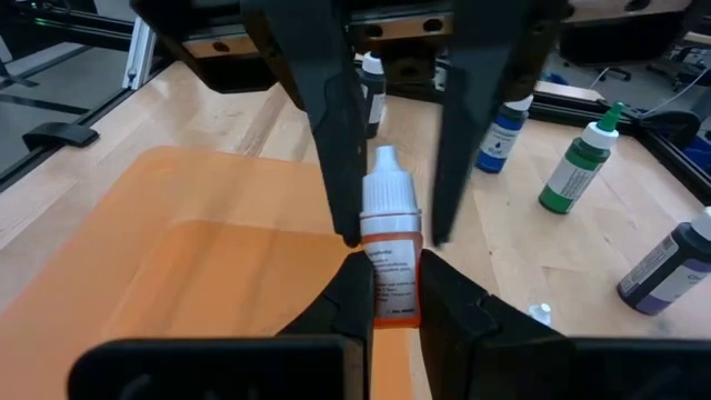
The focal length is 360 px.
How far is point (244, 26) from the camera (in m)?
0.121
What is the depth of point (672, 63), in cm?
369.5
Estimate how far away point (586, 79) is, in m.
3.100
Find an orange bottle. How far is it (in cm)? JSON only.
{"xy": [391, 223], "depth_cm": 9.5}
